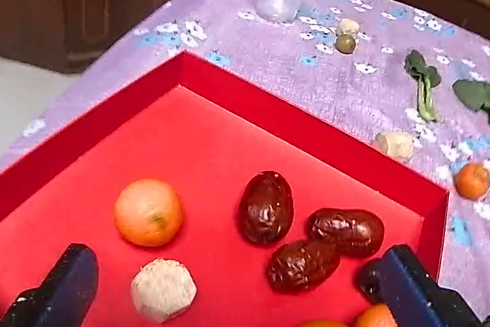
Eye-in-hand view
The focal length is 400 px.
Question: After spinning the image a half circle, would the red tray at (x=107, y=118) lie right or left of centre?
Answer: right

Question: Suppose you trimmed away the right half of the picture. Would most of the red tray at (x=107, y=118) remain?
Answer: yes

